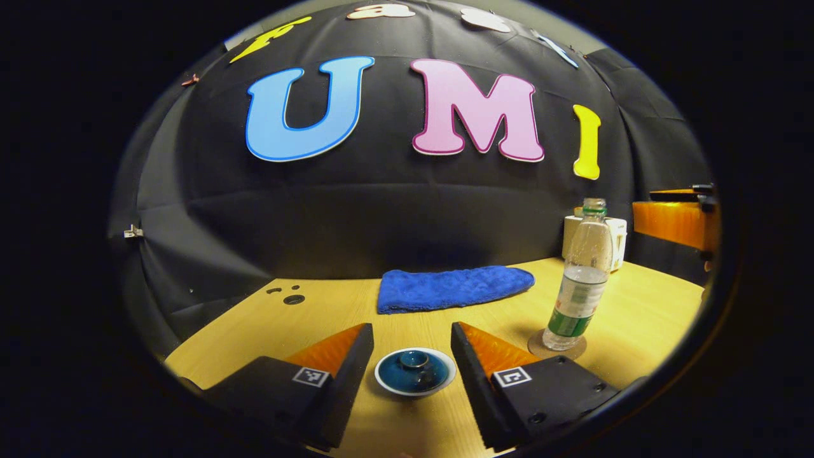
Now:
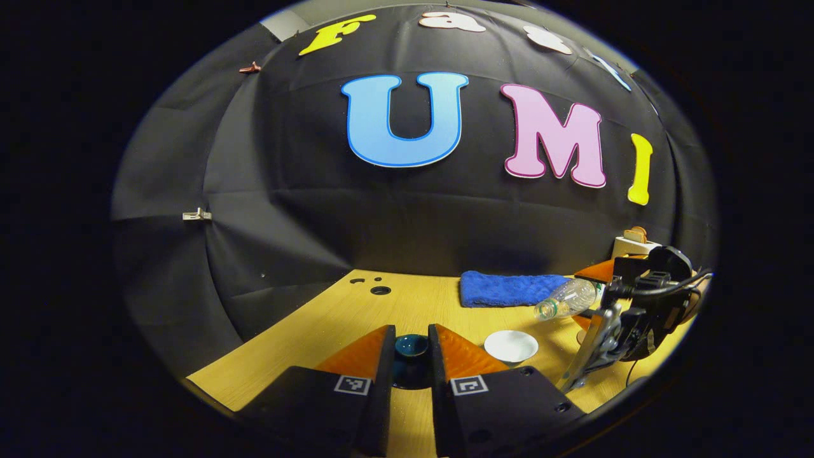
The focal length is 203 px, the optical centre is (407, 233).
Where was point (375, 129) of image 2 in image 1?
[271, 123]
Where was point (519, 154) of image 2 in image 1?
[430, 129]
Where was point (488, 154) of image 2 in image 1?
[396, 135]
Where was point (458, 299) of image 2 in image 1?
[375, 305]
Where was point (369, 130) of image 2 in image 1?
[265, 125]
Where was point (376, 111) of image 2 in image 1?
[274, 105]
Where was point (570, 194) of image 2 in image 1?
[500, 172]
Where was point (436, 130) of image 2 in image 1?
[332, 114]
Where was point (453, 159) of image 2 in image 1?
[354, 144]
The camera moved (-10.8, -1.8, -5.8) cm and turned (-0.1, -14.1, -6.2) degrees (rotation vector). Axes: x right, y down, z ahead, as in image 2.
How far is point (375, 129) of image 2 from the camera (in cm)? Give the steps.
In image 1: (271, 123)
Lens distortion: too large to triangulate
Depth by eye ≈ 43.9 cm
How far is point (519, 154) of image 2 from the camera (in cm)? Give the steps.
In image 1: (430, 129)
Lens distortion: too large to triangulate
Depth by eye ≈ 40.9 cm
